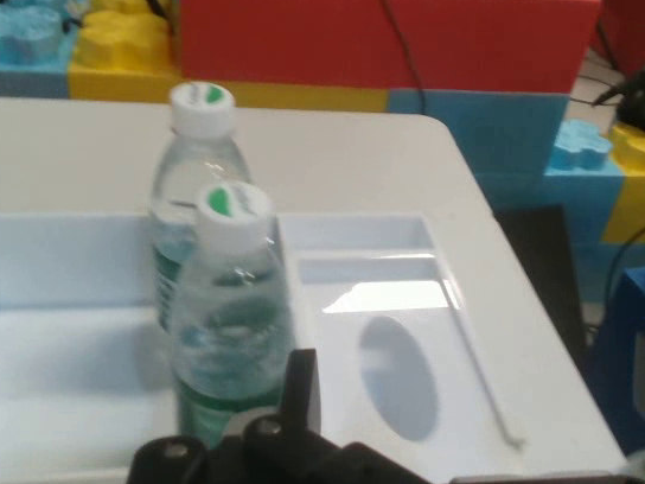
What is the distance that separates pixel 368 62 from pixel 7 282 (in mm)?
689

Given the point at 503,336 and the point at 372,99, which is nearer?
the point at 503,336

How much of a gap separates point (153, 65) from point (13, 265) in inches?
24.23

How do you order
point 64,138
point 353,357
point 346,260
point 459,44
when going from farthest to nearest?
1. point 459,44
2. point 64,138
3. point 346,260
4. point 353,357

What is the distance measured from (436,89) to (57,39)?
55.7cm

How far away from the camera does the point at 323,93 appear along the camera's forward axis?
1.070 meters

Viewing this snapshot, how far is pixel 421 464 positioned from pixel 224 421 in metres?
0.097

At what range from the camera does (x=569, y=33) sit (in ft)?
3.503

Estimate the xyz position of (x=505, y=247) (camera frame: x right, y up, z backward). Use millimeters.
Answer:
(161, -5, -626)

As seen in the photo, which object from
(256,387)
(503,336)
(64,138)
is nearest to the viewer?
(256,387)

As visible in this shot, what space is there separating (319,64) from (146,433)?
2.363 ft

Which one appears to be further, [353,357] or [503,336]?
[503,336]

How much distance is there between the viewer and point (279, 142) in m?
0.726

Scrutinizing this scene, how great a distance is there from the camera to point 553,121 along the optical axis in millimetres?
1158

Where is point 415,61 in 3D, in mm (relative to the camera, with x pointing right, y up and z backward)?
(138, 268, -1059)

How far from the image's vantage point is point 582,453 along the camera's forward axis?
1.495 feet

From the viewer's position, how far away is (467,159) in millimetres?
1177

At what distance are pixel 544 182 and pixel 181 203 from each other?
3.144 feet

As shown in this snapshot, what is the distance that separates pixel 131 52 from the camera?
1024mm

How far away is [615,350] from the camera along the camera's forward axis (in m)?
1.096

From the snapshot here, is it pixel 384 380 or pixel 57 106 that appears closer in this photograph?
pixel 384 380

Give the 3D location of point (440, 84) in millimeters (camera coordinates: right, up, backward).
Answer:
(179, 240, -1088)

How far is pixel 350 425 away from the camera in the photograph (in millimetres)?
362
